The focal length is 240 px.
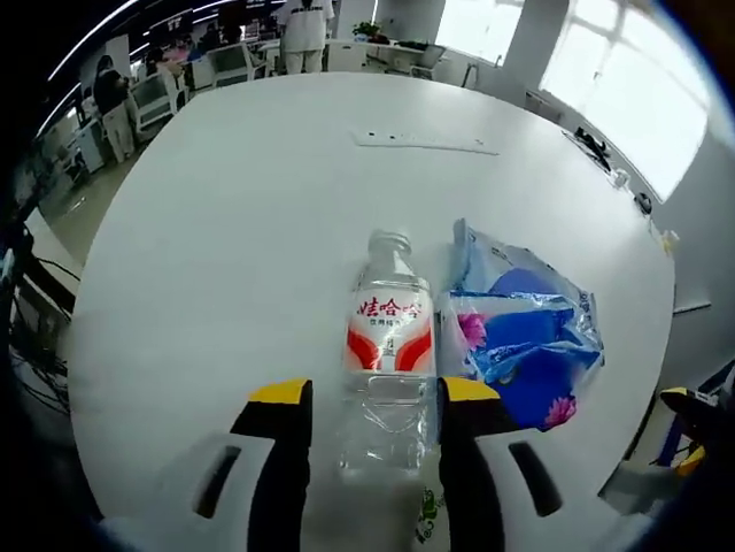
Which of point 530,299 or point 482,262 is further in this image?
point 482,262

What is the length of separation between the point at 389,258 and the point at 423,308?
4.2 centimetres

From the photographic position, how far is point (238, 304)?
6.85 inches

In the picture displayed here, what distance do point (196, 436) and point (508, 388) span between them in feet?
0.745

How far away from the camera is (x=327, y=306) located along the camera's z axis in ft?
0.609

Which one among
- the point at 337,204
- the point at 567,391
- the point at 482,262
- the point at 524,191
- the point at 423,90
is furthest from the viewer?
the point at 423,90

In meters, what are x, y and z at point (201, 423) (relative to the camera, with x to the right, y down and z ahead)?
(-0.128, 0.110, 0.118)

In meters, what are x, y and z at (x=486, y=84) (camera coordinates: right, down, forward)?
(0.732, -1.248, 1.110)

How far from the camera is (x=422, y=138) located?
36.5 centimetres

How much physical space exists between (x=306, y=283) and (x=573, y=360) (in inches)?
8.78

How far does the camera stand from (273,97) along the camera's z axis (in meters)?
0.433

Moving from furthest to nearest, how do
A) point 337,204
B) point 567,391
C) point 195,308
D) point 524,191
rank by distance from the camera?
point 524,191, point 337,204, point 195,308, point 567,391

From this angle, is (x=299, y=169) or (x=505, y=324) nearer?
(x=505, y=324)

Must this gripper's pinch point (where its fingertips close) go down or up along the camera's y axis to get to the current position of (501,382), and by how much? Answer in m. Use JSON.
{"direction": "down", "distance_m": 0.020}

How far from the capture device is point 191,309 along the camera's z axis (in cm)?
16.3

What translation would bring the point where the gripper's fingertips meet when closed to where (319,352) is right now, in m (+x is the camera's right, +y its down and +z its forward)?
(-0.038, 0.006, 0.041)

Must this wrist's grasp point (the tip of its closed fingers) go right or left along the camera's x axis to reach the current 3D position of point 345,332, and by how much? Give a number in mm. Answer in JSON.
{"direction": "left", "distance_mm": 20}

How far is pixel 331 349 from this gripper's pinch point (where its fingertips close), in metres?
0.053

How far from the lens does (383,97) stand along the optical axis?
48.0 centimetres

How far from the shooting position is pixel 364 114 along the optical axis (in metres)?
0.396

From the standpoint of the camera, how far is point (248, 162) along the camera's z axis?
10.80 inches

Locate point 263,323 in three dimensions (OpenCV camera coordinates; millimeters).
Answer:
(-86, 38, 170)

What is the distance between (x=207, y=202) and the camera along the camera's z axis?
0.227 m

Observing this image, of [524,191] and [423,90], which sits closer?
[524,191]

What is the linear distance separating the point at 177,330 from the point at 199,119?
52.3 centimetres

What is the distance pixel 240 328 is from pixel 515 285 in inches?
9.66

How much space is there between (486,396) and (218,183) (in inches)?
13.26
